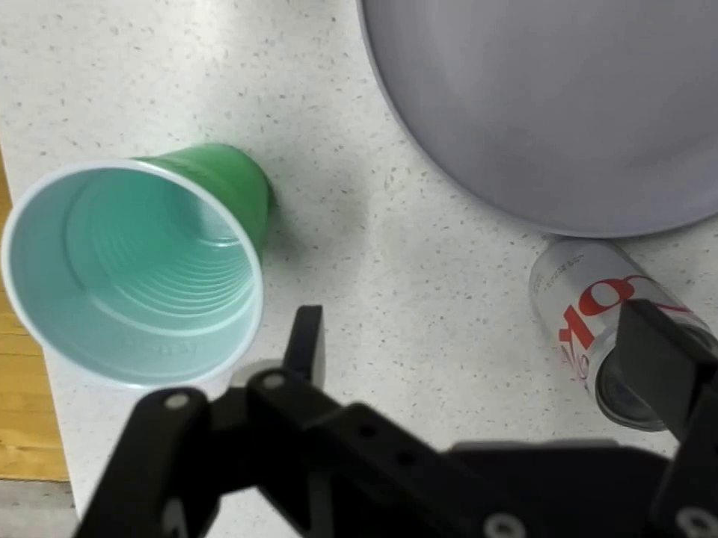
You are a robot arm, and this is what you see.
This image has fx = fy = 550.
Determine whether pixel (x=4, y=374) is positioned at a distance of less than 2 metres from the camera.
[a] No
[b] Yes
[b]

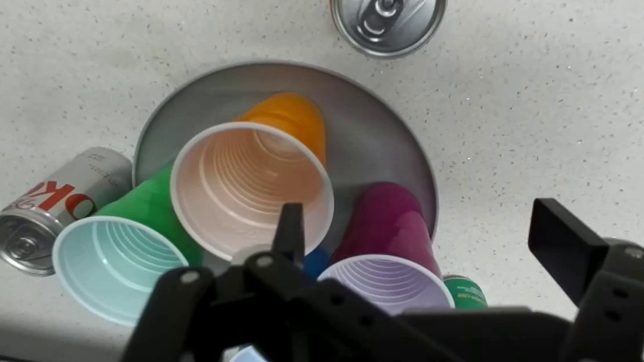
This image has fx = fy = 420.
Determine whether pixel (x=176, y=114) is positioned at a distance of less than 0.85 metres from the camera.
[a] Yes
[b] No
[a]

